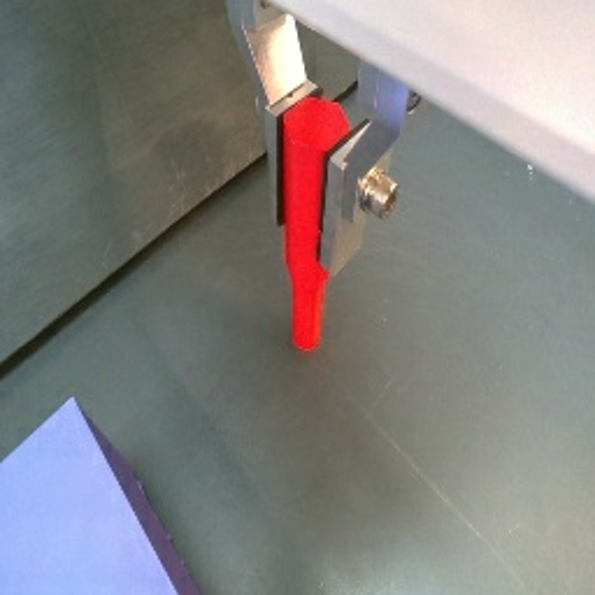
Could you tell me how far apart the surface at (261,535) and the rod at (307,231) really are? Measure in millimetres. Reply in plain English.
Close to 99 millimeters.
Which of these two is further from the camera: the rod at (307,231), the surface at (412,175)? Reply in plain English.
Farther: the surface at (412,175)
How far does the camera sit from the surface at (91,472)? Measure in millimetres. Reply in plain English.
About 113 millimeters from the camera.
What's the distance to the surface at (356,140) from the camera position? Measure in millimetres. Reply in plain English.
Maybe 122 millimeters.
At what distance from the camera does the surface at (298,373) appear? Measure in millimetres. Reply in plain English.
That's 190 millimeters.
